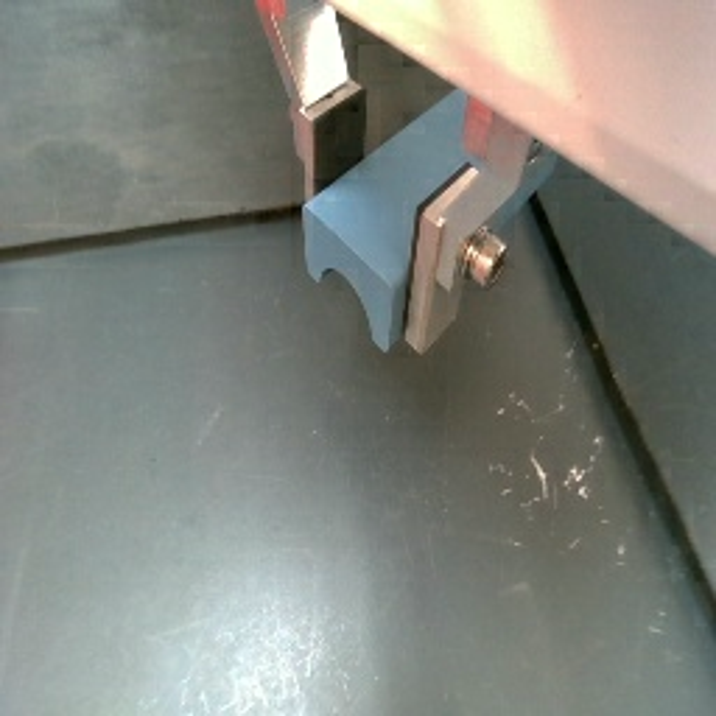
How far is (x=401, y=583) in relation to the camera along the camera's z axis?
163mm

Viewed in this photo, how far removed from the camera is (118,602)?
0.162 metres

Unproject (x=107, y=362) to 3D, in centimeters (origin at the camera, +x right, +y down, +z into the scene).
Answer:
(-11.5, 0.0, 20.7)

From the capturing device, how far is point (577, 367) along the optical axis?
0.656 feet

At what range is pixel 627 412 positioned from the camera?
18.1 centimetres

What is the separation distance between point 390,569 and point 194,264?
15.4 centimetres

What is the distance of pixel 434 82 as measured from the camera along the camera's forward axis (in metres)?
0.232

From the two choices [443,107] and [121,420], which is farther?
[121,420]

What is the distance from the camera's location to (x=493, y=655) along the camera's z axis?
0.497 ft

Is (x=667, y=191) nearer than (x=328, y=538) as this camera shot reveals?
Yes

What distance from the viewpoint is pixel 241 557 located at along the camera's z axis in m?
0.168

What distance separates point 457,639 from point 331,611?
4.5 cm

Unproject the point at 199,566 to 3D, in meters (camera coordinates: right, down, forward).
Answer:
(-0.057, 0.059, 0.167)

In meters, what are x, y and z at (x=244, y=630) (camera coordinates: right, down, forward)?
(-0.038, 0.073, 0.157)

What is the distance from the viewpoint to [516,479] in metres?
0.178

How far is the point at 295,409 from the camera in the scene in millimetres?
194

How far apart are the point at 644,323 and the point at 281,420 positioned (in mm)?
157

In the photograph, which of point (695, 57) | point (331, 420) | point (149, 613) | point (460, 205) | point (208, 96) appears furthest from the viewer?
point (208, 96)

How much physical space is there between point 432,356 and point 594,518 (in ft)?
0.270

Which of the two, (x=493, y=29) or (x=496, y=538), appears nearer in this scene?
(x=493, y=29)

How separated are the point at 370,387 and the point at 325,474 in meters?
0.037

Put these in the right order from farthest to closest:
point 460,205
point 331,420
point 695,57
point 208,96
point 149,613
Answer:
point 208,96
point 331,420
point 149,613
point 460,205
point 695,57
